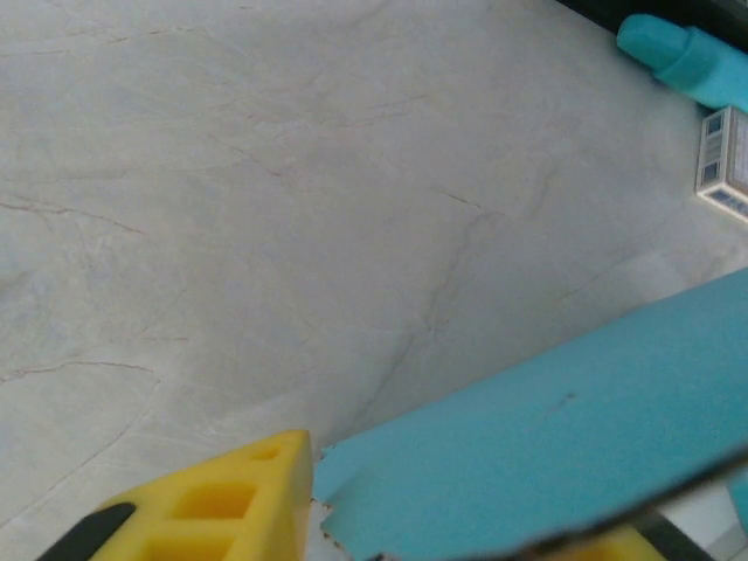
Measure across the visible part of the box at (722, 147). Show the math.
Physical size ≈ 6.4 cm
Edges: (722, 110), (722, 209)
Size in pixels = 209 - 110 = 99 px
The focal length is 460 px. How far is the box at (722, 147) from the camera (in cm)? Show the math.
Depth = focal length × physical size / size in pixels = 460 × 6.4 / 99 = 29.7 cm
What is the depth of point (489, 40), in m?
0.263
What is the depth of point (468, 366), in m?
0.214
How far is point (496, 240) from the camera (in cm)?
23.4
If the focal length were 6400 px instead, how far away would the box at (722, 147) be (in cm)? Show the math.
Depth = focal length × physical size / size in pixels = 6400 × 6.4 / 99 = 413.7 cm
